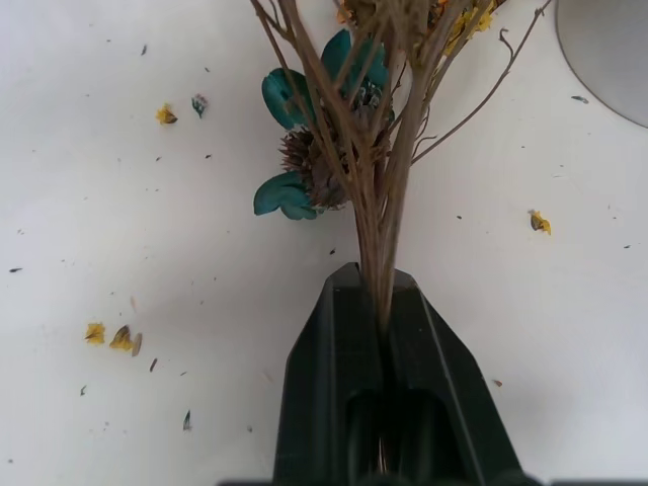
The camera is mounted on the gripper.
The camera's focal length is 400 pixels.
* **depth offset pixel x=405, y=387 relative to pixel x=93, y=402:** -0.044 m
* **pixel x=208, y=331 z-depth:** 0.113 m
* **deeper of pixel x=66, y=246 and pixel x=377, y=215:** Pixel x=66, y=246
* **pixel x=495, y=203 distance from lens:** 0.128 m
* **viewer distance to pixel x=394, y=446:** 0.068 m
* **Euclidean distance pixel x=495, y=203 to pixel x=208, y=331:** 0.097 m
